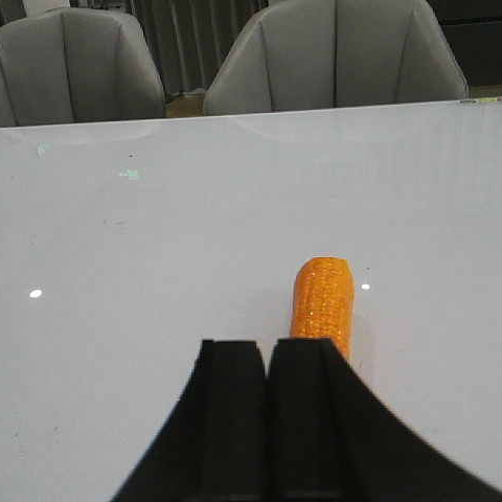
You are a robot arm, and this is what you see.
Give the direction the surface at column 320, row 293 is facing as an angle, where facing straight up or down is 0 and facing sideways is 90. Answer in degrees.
3
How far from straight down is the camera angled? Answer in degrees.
59
